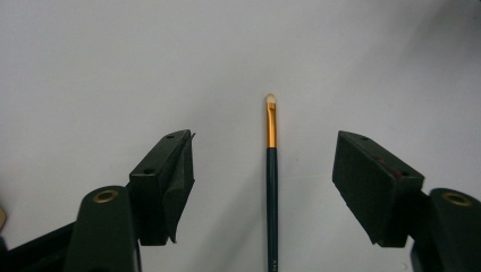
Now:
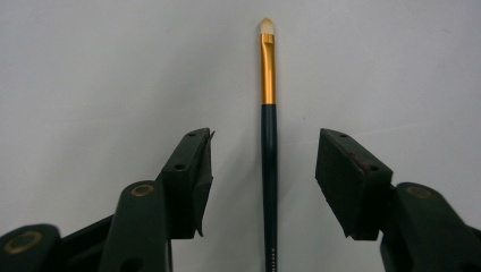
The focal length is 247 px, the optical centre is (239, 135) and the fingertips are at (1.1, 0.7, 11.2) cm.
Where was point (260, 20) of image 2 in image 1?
[266, 95]
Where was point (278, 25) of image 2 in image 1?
[279, 98]
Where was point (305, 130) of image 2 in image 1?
[298, 169]
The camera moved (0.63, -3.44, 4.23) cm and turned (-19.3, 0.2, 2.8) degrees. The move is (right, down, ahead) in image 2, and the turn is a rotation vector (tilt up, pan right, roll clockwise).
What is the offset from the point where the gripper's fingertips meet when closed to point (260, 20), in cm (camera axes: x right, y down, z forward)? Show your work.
Match in image 1: (266, 95)
Lens distortion: small
Without the rotation = (266, 95) rotated by (19.3, -0.2, -2.8) degrees = (264, -1)
Parallax in y = -1 − 20 = -21 px
Pixels from centre = -1 − 135 = -136 px
Depth = (focal length × move down − pixels from centre × move ahead) / parallax = (247 × (-3.44) − (-136) × 4.23) / (-21) = (-849.68 − (-575.28)) / (-21) = -274.4 / (-21) = 13.1 cm
Right of the camera = (x − centre x) × depth / focal length = (260 − 239) × 13.1 / 247 = 1.1 cm
Down from the camera = (y − centre y) × depth / focal length = (20 − 135) × 13.1 / 247 = -6.1 cm
Offset = (right, down, depth) − fingertips = (1.1, -6.1, 13.1) − (1.1, 0.7, 11.2) = (0.0, -6.8, 1.9) cm
Between the fingers? no
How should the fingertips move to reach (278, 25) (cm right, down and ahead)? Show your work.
Match in image 1: (279, 98)
Lens distortion: small
Without the rotation = (279, 98) rotated by (19.3, -0.2, -2.8) degrees = (279, 2)
Parallax in y = 2 − 25 = -23 px
Pixels from centre = 2 − 135 = -133 px
Depth = (focal length × move down − pixels from centre × move ahead) / parallax = (247 × (-3.44) − (-133) × 4.23) / (-23) = (-849.68 − (-562.59)) / (-23) = -287.09 / (-23) = 12.5 cm
Right of the camera = (x − centre x) × depth / focal length = (278 − 239) × 12.5 / 247 = 2.0 cm
Down from the camera = (y − centre y) × depth / focal length = (25 − 135) × 12.5 / 247 = -5.6 cm
Offset = (right, down, depth) − fingertips = (2.0, -5.6, 12.5) − (1.1, 0.7, 11.2) = (0.9, -6.3, 1.3) cm
Between the fingers? no
